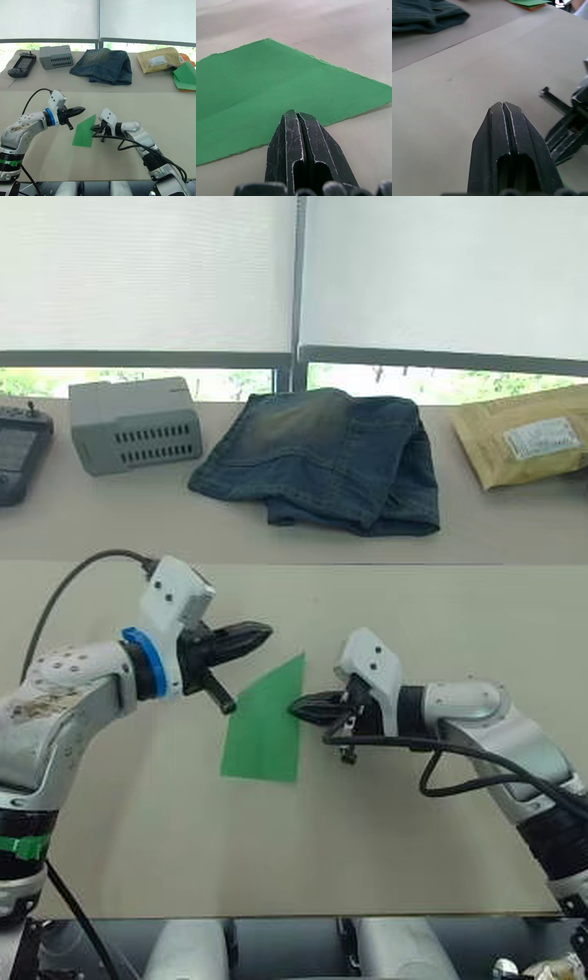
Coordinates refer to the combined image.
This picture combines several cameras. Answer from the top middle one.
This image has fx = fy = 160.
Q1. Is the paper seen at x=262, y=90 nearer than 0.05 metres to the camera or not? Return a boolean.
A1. False

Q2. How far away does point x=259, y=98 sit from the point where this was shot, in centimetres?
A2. Roughly 12.1 centimetres.

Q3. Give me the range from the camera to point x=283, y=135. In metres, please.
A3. Roughly 0.068 metres.

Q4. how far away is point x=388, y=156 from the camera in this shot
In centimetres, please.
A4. Roughly 9.0 centimetres.

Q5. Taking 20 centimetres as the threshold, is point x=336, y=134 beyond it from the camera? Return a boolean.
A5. False

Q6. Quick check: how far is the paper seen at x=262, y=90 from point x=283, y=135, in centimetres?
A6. Roughly 6.5 centimetres.

